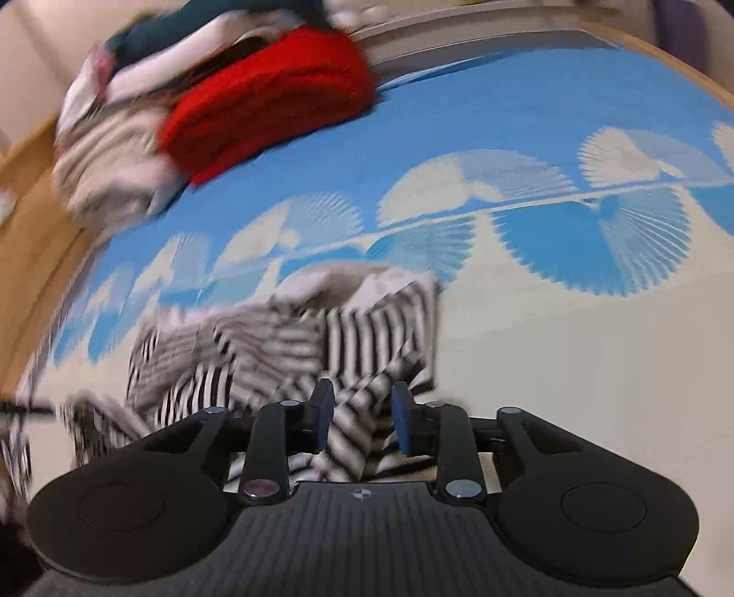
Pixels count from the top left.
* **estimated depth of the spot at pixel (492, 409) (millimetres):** 261
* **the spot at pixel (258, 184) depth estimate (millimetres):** 691
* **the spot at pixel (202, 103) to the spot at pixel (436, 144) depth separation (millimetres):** 113
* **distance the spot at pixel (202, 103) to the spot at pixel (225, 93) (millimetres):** 70
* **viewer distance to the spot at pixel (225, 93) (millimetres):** 624
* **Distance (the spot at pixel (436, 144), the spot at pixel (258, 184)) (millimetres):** 392
